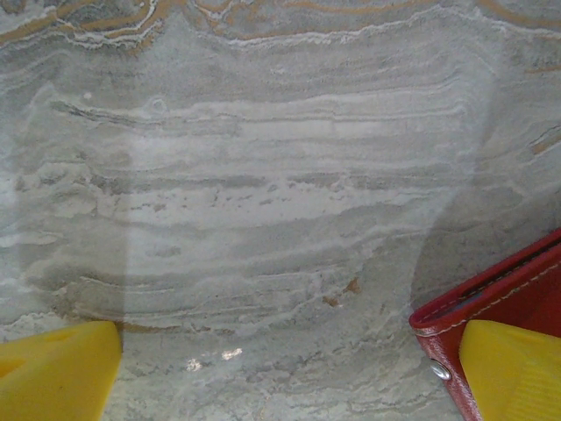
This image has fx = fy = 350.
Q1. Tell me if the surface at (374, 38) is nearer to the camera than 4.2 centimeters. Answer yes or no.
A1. no

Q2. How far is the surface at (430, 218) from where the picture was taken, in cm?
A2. 9.9

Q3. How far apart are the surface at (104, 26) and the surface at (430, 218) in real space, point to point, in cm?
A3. 9.9

